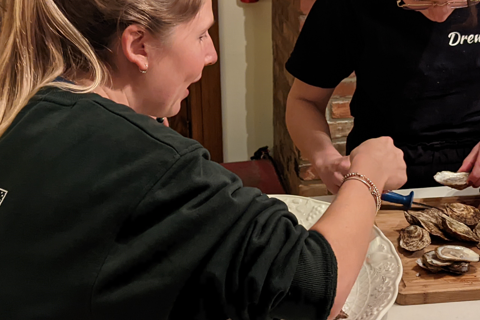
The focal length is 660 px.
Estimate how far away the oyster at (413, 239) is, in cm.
115.7
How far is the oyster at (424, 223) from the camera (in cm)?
120.1
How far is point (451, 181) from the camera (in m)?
1.361
